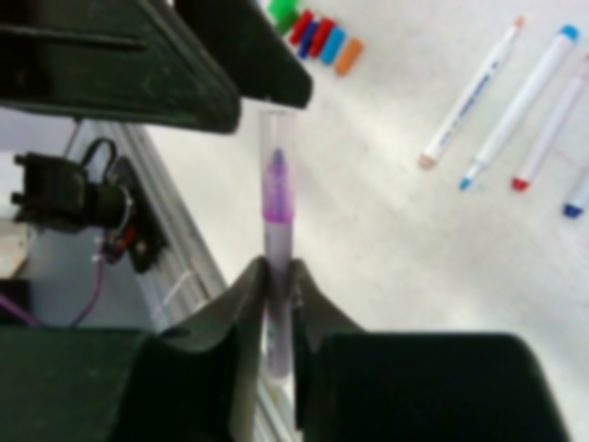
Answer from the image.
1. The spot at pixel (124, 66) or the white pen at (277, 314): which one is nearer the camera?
The spot at pixel (124, 66).
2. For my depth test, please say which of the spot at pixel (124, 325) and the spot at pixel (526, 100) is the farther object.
The spot at pixel (124, 325).
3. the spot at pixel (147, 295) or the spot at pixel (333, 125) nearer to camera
The spot at pixel (333, 125).
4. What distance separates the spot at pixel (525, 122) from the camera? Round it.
23 centimeters.
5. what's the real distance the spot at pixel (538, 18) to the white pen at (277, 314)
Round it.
26 centimeters.
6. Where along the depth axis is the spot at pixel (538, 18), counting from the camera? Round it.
23 centimeters.
